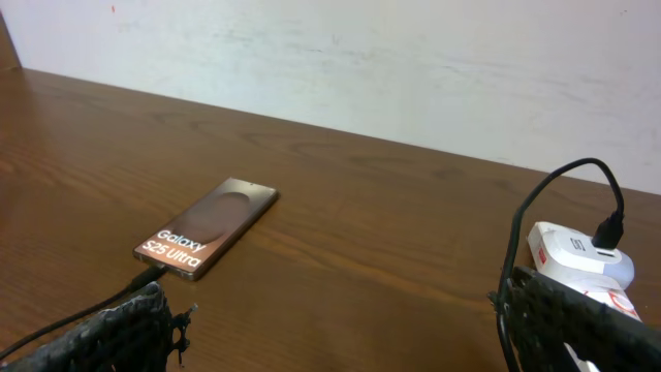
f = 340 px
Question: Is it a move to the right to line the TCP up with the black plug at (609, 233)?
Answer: yes

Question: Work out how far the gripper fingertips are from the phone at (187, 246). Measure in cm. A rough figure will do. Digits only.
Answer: 28

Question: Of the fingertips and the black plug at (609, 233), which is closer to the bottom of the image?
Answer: the fingertips

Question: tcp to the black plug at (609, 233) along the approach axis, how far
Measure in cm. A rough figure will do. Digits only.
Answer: 18

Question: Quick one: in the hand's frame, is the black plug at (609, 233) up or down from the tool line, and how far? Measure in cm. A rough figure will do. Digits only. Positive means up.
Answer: -9

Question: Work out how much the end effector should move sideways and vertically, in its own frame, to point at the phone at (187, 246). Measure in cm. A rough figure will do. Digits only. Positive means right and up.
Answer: [-14, -12]

